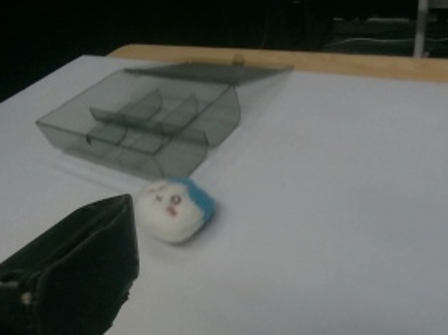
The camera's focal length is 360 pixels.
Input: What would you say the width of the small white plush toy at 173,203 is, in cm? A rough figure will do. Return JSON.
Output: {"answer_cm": 5}
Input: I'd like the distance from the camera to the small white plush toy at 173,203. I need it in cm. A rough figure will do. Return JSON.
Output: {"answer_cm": 27}
